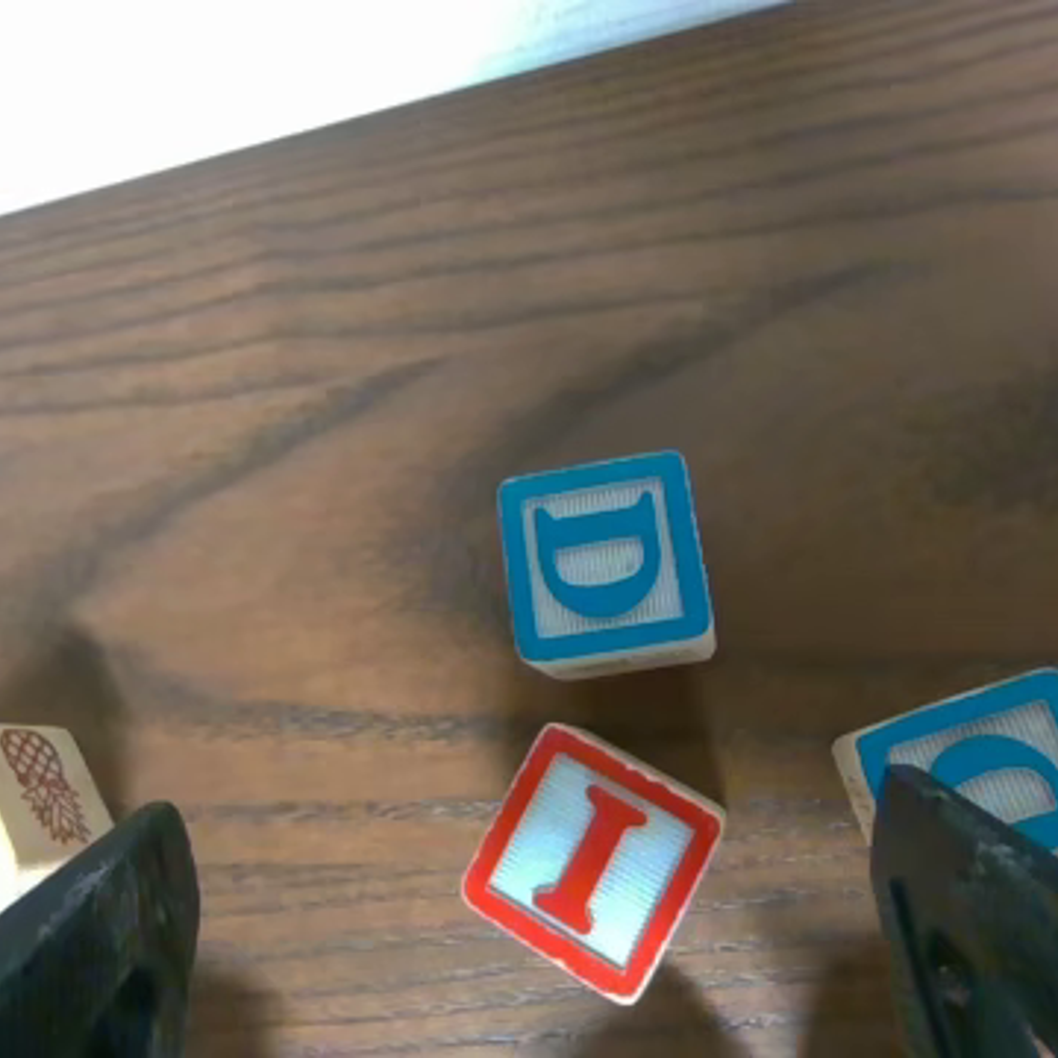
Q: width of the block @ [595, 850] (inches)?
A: 1.2 in
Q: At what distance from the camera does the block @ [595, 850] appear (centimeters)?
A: 13.8 cm
